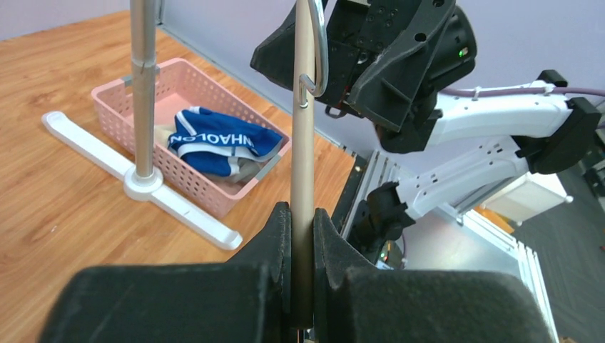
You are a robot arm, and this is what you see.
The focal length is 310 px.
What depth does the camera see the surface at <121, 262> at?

428mm

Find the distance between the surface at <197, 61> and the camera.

772mm

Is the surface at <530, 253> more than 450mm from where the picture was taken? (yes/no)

yes

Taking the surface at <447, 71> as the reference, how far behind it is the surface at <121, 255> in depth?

127mm

